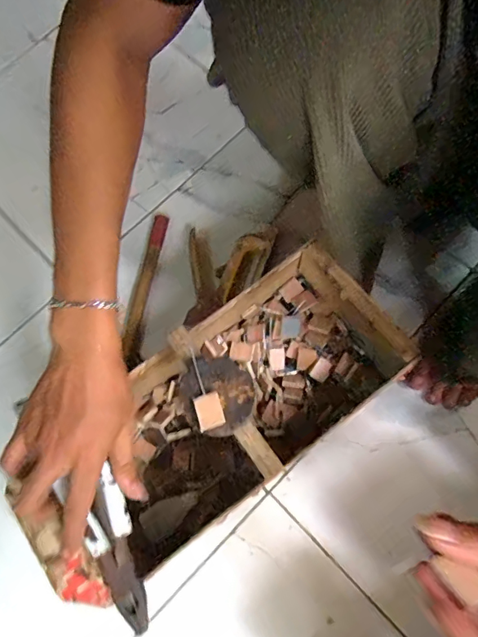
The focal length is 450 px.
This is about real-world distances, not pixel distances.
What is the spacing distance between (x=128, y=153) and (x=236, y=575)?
477 millimetres

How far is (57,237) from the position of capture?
1.171 ft

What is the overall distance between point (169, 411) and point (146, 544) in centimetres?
13.6

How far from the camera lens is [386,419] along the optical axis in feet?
1.895

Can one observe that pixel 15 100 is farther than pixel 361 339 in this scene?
Yes

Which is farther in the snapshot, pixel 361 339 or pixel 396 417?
pixel 396 417

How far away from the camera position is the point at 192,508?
18.75 inches

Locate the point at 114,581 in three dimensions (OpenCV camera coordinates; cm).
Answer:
(-10.1, 21.3, 36.7)

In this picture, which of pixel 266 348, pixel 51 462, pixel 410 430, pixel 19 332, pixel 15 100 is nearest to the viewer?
pixel 51 462

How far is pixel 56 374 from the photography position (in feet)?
1.187

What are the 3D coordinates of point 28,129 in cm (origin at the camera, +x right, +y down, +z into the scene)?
(-36.6, -32.8, 78.7)

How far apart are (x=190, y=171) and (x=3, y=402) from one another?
0.431 m

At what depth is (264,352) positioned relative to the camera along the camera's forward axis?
0.497 m

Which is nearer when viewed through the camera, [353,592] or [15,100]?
[353,592]

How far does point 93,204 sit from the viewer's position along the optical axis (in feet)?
1.177

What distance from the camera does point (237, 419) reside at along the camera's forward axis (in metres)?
0.359

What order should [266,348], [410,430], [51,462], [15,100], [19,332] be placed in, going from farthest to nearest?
[15,100], [19,332], [410,430], [266,348], [51,462]

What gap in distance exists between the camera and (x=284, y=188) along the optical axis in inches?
26.71

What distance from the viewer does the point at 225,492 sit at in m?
0.484

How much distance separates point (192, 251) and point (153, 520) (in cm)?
35.7

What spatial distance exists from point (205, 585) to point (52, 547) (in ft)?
0.736

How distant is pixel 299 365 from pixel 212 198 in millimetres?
325

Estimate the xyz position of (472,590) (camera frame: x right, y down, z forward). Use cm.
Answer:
(11.0, 12.8, 21.3)
